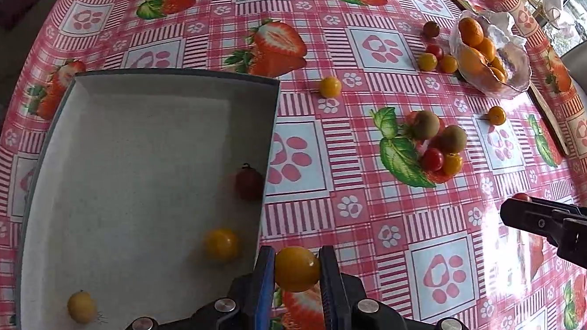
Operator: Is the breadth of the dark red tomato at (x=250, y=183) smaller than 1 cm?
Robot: no
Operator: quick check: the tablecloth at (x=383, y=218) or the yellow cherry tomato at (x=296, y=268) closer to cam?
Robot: yellow cherry tomato
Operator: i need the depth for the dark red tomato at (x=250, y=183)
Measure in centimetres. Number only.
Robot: 19.3
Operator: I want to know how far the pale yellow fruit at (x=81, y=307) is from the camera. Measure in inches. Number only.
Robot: 5.6
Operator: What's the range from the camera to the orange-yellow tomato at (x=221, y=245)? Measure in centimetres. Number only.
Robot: 17.4
